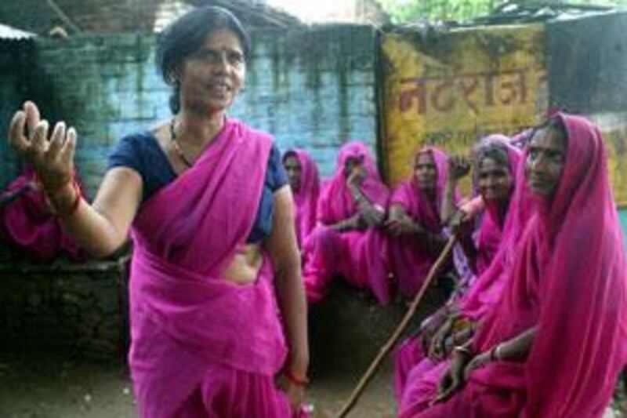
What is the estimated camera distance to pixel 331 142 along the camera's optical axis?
7.11 meters

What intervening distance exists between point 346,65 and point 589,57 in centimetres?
211

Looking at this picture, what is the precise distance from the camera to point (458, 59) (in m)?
6.76

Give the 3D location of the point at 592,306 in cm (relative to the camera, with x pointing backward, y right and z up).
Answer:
(-258, 95, -33)

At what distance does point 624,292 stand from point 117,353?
4522mm

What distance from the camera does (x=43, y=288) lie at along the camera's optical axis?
632 centimetres

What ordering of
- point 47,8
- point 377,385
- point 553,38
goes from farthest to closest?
point 47,8 → point 553,38 → point 377,385

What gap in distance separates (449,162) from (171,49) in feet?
10.8

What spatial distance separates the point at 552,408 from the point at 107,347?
443 centimetres

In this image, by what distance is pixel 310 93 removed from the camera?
7.09 metres

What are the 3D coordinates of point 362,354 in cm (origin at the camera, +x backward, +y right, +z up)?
(-580, 37, -111)

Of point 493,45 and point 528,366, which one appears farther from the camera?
point 493,45

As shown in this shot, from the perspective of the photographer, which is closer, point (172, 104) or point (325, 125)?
point (172, 104)

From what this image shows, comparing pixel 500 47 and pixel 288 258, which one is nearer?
pixel 288 258

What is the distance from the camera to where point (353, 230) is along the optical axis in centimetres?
595

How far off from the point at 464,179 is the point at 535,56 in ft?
4.02

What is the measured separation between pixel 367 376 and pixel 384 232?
184 cm

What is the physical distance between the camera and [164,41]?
2158 millimetres

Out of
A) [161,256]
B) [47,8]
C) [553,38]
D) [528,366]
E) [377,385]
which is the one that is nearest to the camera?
[161,256]

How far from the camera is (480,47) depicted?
673cm

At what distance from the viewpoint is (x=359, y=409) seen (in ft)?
16.9

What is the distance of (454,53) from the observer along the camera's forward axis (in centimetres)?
677

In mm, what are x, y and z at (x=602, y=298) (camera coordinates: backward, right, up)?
(-2602, 987, -305)
